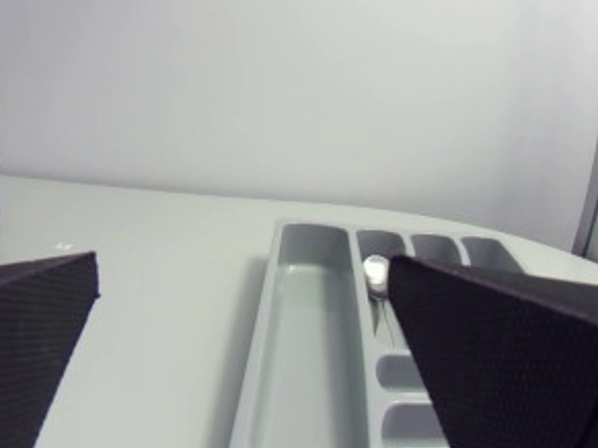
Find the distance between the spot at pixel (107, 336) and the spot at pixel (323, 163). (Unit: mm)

~524 mm

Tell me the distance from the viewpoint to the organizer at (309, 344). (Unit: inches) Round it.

~17 in

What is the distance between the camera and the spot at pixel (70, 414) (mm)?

~289 mm

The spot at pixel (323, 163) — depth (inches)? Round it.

~32 in

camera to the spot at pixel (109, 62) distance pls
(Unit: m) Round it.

~0.72 m

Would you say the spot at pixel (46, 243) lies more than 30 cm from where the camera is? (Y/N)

Y

